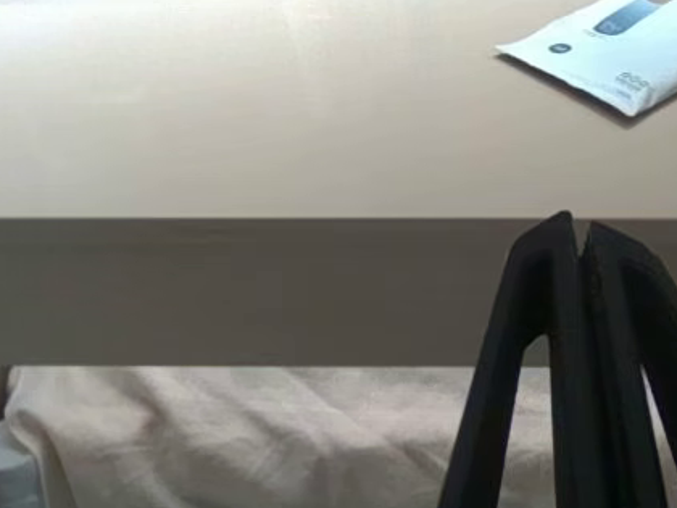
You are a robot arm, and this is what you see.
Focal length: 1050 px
Q: Please report the distance between the lens and the worktop located at (263, 128). Measure in inches.
A: 21.1 inches or so.
Q: Please report the distance between the lens and point (21, 81). Measure in inches.
A: 23.5 inches or so.
Q: Please report the distance between the lens and point (47, 197). Measure in inches.
A: 19.9 inches or so.
Q: Please report the distance between the lens and point (8, 233). Measure in inches.
A: 19.7 inches or so.
Q: Please report the distance between the lens and point (63, 507). Measure in inches.
A: 32.3 inches or so.
Q: Please report the distance between the lens and point (16, 200). Measure in inches.
A: 20.0 inches or so.
